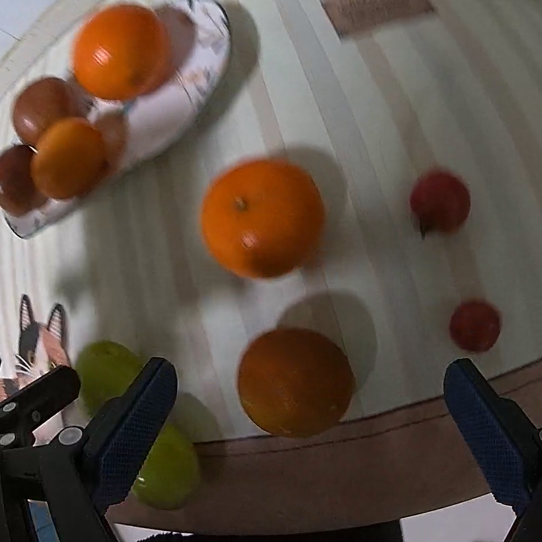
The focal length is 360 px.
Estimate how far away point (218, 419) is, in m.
0.20
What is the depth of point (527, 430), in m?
0.07
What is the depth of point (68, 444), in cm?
6.2
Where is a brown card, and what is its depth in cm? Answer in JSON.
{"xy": [354, 13], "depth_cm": 20.2}
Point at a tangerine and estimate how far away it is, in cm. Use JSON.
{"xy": [122, 49], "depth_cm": 17.4}
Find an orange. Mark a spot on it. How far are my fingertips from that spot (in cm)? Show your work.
Where the fingertips would meet: pixel (312, 362), depth ~ 12.9 cm
Orange: pixel (297, 382), depth ~ 14.1 cm
Forward = object depth - fingertip depth = 14.1 - 12.9 = 1.2 cm
Right of the fingertips ~ -0.6 cm
Down from the fingertips ~ 1.2 cm
Total distance = sqrt(forward**2 + right**2 + down**2) = sqrt(1.2**2 + (-0.6)**2 + 1.2**2) = 1.8 cm
